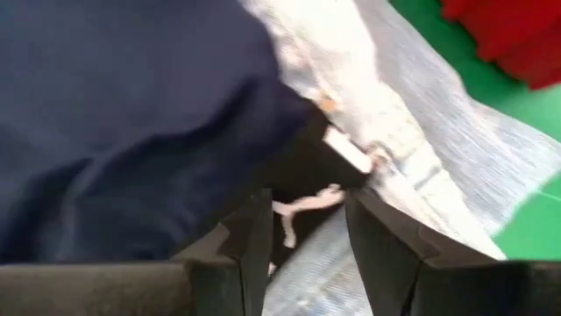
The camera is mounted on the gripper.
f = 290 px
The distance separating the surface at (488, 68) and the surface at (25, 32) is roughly 23.6 cm.
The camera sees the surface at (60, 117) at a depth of 11.4 cm.
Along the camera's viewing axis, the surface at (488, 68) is 16.9 cm out.
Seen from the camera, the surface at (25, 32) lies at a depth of 11.8 cm.
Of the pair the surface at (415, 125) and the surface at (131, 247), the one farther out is the surface at (415, 125).
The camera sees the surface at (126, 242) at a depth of 10.7 cm.
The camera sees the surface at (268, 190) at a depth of 10.4 cm.
